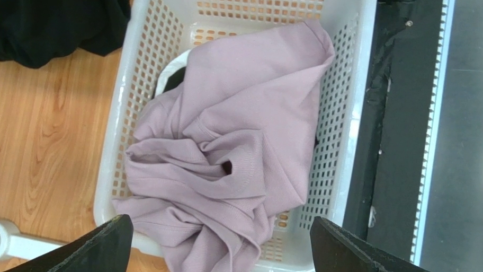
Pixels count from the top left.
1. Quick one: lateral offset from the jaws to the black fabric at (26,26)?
23.1 centimeters left
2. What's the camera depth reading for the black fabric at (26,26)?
39.6 centimeters
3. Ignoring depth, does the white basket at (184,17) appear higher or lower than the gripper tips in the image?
higher
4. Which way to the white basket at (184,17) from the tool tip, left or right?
left
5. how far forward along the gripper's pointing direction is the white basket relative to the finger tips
39.6 centimeters
